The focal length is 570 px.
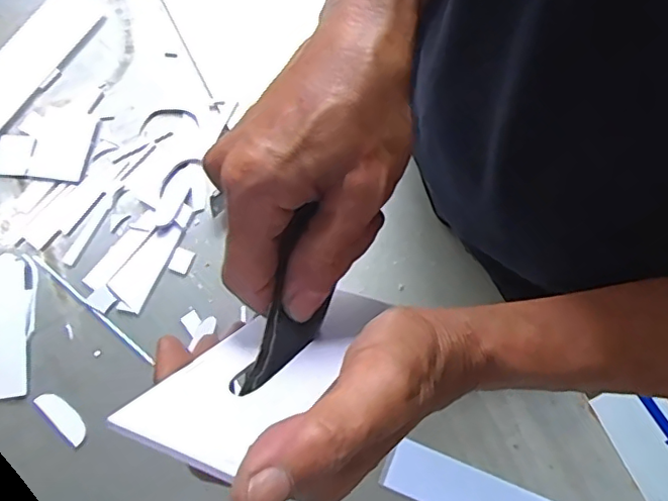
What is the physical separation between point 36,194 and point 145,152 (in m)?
0.096

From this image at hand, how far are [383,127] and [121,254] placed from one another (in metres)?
0.339

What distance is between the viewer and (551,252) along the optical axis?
301 millimetres

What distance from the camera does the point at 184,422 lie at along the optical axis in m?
0.199

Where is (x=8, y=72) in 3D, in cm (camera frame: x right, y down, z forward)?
(-29.2, -16.1, 53.3)

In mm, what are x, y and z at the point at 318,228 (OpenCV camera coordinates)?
(-6, -9, 228)

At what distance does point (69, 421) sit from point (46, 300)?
100 millimetres

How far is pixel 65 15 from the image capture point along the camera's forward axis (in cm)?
55.1

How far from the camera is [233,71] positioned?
52.9 centimetres

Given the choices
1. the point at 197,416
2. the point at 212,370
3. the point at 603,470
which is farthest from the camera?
the point at 603,470

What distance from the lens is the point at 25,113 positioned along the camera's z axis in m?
0.526

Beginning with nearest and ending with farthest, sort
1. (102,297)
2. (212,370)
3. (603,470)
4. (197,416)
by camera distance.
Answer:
(197,416), (212,370), (603,470), (102,297)

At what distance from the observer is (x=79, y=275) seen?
19.20 inches

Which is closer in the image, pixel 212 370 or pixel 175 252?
pixel 212 370

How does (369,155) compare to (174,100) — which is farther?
(174,100)

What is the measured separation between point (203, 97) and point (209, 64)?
0.034 metres

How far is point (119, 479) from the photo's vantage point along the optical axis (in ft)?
1.456

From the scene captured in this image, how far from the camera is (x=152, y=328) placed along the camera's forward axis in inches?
18.70

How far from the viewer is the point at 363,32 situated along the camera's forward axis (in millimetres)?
219

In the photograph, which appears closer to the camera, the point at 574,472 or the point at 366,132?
the point at 366,132

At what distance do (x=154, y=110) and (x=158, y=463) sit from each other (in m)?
0.301

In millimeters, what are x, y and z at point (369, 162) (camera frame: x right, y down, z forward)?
(14, -34, 218)
